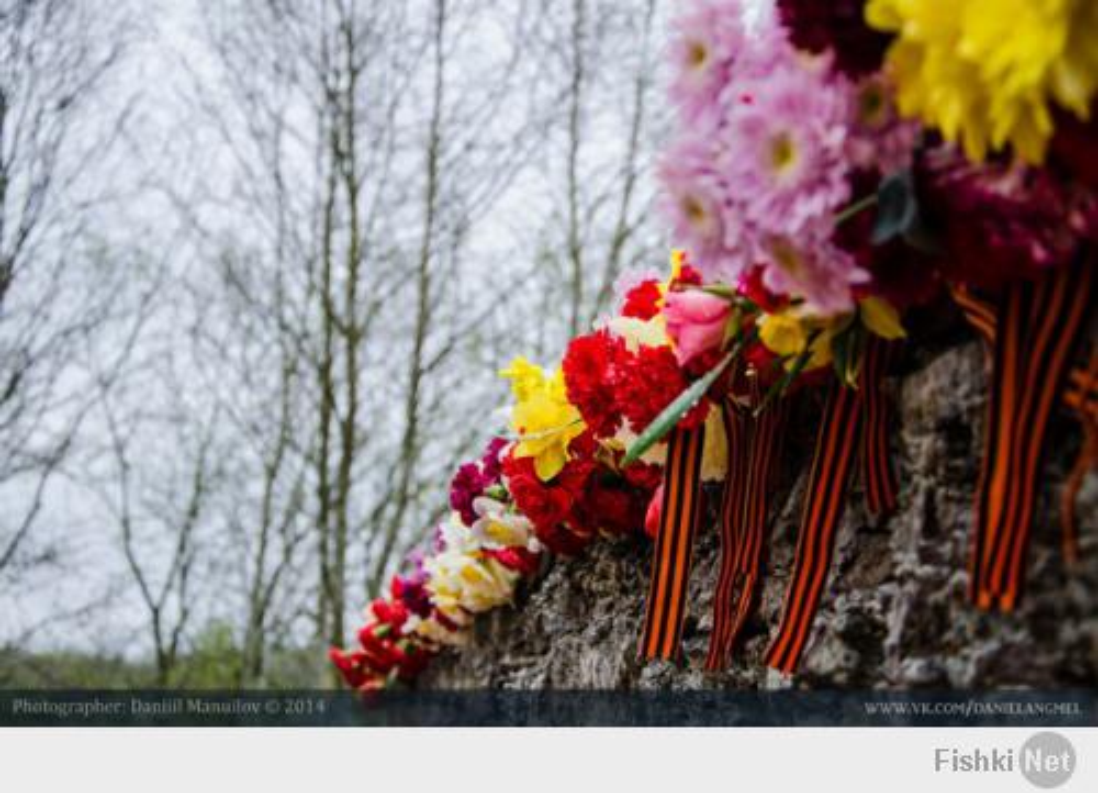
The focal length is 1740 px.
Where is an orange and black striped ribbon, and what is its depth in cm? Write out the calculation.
Location: (818, 523)
Opposite edges: (785, 673), (848, 389)
Apparent span = √((848 - 785)² + (673 - 389)²) = 291 px
Real span ≈ 18.6 cm
Distance from the camera = focal length · real span / apparent span = 1740 · 18.6 / 291 = 111.2 cm
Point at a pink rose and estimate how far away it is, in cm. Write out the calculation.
Location: (695, 321)
Opposite edges: (681, 365), (703, 293)
Apparent span = √((703 - 681)² + (365 - 293)²) = 75 px
Real span ≈ 5.0 cm
Distance from the camera = focal length · real span / apparent span = 1740 · 5.0 / 75 = 116.0 cm
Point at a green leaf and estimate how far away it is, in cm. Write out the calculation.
Location: (675, 411)
Opposite edges: (622, 464), (736, 350)
Apparent span = √((736 - 622)² + (464 - 350)²) = 161 px
Real span ≈ 10.3 cm
Distance from the camera = focal length · real span / apparent span = 1740 · 10.3 / 161 = 111.3 cm
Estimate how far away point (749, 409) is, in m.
1.27
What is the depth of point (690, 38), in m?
1.02
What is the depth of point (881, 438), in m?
1.07
